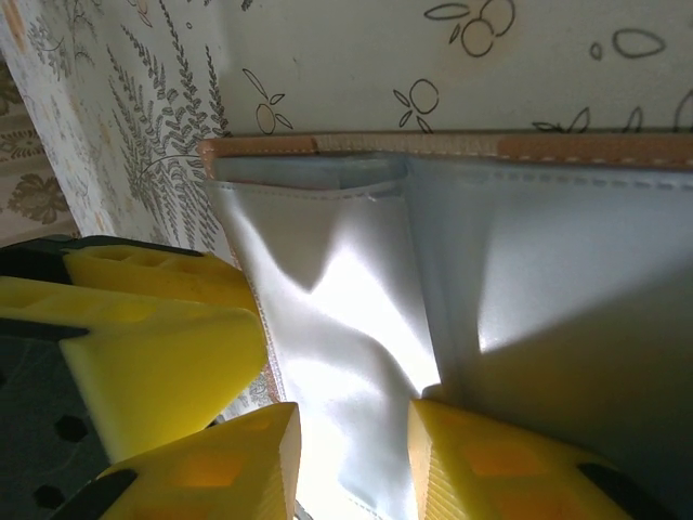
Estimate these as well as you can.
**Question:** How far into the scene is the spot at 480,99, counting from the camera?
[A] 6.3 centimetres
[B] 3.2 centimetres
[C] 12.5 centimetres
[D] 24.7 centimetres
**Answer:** A

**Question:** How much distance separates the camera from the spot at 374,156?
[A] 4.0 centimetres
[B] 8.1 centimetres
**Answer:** B

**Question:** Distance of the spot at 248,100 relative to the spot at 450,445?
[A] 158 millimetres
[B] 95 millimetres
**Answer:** B

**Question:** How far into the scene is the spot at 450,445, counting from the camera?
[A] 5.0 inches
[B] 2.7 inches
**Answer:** B

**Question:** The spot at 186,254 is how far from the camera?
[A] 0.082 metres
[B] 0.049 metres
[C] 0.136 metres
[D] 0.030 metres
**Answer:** C

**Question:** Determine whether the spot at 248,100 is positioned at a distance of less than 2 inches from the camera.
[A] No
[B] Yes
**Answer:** A

